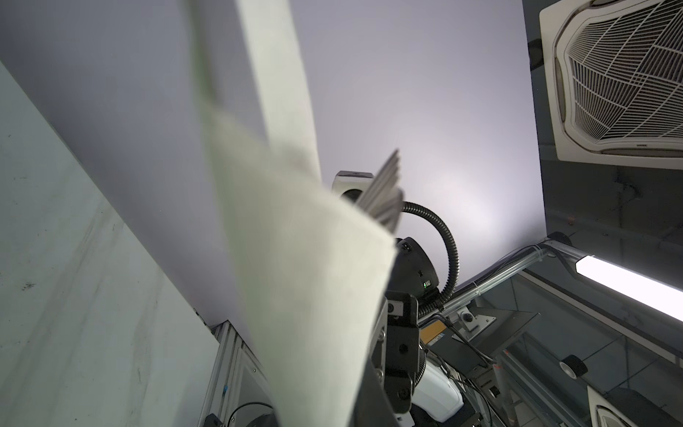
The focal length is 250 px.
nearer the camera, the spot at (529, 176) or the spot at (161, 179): spot at (161, 179)
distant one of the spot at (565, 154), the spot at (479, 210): spot at (565, 154)
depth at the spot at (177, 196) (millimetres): 515
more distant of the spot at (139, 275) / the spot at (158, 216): spot at (158, 216)
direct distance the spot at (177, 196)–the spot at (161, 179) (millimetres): 43
